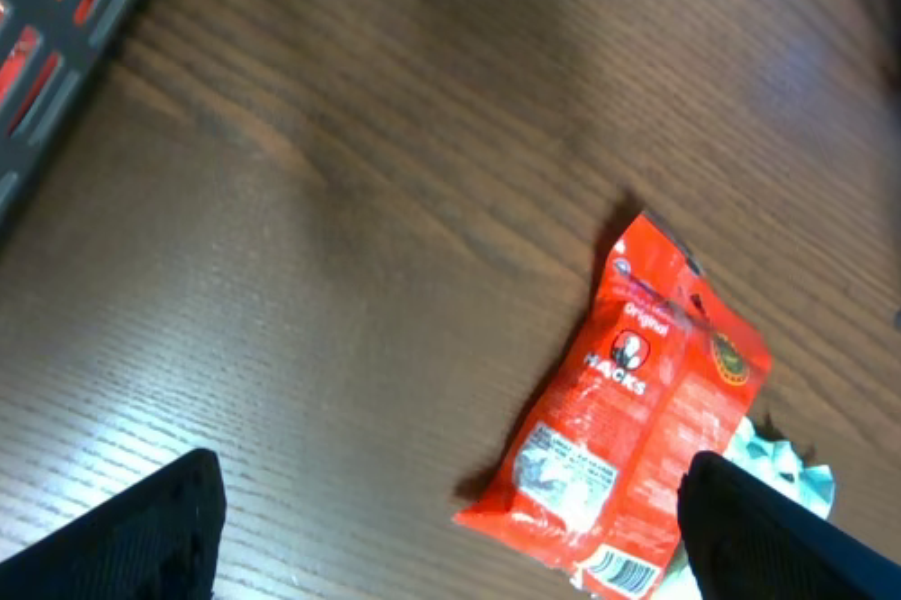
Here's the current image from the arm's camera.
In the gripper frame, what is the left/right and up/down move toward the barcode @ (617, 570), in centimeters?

7.9 centimeters to the right, then 16.8 centimeters down.

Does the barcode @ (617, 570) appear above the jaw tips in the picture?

No.

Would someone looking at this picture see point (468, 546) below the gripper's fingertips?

Yes.

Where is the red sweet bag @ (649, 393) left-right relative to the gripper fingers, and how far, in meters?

0.091 meters to the right.

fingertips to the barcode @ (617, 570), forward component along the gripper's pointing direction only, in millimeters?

Approx. 111 millimeters.

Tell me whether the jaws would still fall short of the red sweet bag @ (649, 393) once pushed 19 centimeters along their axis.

No.

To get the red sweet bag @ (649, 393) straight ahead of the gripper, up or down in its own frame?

Down.

